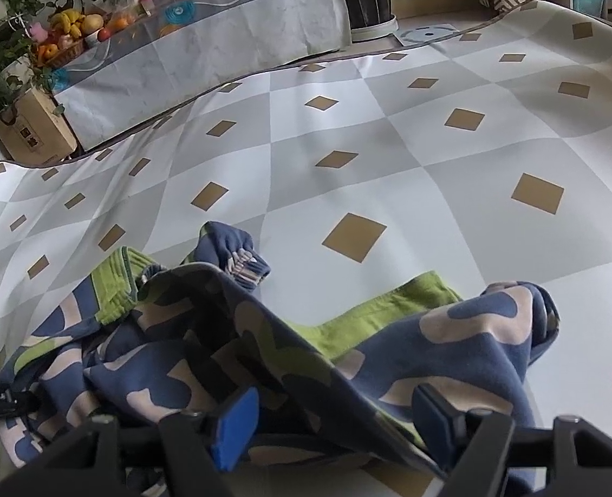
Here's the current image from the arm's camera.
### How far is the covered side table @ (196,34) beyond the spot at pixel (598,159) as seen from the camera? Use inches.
About 41.3 in.

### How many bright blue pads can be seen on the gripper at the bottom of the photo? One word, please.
Two

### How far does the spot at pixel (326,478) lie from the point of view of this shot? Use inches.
About 8.5 in.

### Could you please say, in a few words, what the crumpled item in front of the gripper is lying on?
a white and grey surface with brown diamonds

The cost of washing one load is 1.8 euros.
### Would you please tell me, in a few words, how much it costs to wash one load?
1.8 euros

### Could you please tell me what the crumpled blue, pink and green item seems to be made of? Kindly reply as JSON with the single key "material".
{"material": "fabric"}

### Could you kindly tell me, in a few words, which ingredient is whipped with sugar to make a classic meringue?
egg whites

